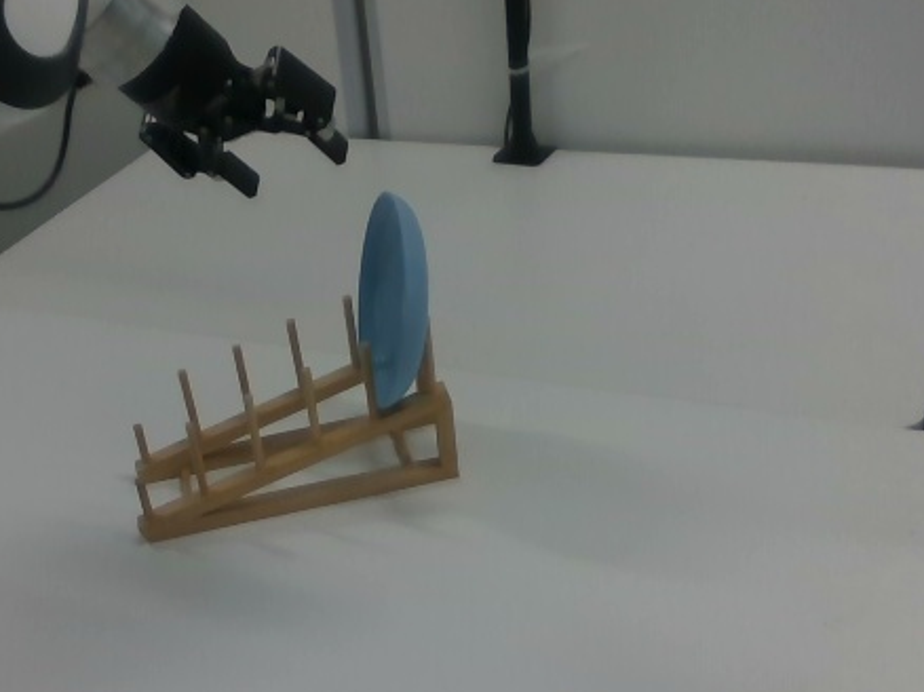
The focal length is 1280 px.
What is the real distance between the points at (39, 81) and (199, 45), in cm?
15.6
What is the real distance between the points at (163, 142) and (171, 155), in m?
0.015
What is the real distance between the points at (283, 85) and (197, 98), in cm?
6.0
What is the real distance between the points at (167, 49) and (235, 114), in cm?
7.1
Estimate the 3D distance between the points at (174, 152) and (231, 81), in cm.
10.0
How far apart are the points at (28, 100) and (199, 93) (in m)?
0.159
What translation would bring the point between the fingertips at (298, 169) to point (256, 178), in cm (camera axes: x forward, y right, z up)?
2.7, -3.4, -0.1
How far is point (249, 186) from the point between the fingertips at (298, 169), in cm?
4.4
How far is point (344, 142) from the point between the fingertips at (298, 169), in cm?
5.6
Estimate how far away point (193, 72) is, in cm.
87.0
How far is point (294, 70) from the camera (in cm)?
89.4
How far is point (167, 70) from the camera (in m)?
0.861
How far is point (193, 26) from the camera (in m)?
0.868
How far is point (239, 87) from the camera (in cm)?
89.6
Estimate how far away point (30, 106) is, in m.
0.758
